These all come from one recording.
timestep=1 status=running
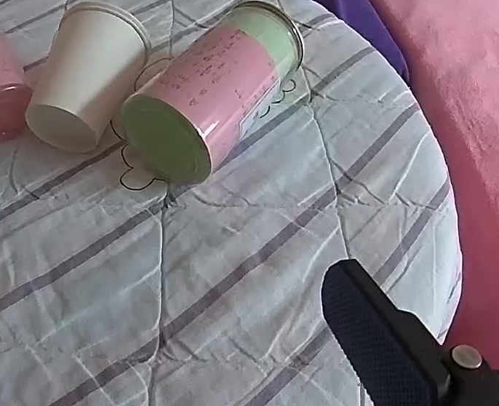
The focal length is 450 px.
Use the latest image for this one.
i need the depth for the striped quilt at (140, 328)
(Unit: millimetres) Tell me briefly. Roughly 226 mm from the viewpoint.
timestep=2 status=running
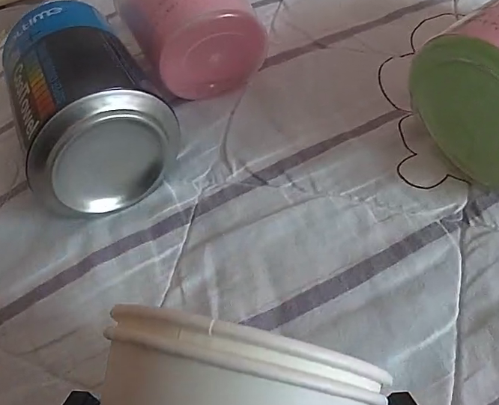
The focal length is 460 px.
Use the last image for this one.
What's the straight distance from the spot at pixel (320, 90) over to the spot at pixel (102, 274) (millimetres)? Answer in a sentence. I'd say 132 mm.
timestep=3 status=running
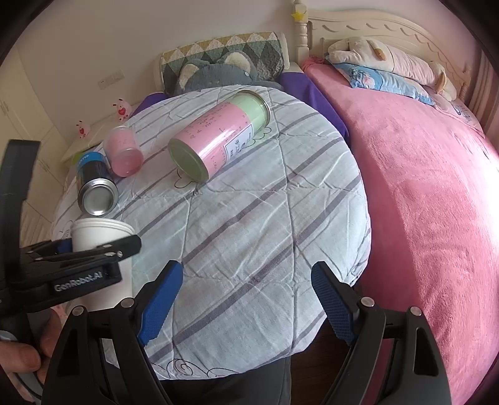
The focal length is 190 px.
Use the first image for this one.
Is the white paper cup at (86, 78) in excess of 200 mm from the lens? Yes.
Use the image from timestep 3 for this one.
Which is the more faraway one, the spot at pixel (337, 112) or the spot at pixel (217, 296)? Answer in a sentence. The spot at pixel (337, 112) is further.
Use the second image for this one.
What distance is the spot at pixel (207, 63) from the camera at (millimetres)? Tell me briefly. Roughly 211 mm.
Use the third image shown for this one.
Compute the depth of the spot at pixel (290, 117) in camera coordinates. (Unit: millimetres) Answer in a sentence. It's 281 mm away.
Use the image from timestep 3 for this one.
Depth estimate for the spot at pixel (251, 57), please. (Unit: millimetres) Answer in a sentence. The depth is 741 mm.
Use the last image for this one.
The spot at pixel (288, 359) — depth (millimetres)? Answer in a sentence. The camera is 278 mm from the spot at pixel (288, 359).
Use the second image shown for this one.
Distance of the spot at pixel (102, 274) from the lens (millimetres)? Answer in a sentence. The depth is 181 mm.
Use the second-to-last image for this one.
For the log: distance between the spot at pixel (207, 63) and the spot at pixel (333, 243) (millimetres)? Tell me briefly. About 103 mm.
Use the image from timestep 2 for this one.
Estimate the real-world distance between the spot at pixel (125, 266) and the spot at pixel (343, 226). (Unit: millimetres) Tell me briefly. Estimated: 87 mm.
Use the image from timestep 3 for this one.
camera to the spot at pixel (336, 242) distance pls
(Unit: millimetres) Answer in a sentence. I'd estimate 168 mm.
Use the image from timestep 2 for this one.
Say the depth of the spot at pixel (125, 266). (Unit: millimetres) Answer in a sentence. I'd estimate 182 mm.
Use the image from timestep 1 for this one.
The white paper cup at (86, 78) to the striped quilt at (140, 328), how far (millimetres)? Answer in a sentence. I'd say 159 mm.
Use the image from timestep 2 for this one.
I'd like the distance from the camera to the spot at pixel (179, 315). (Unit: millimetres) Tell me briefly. 82 mm.
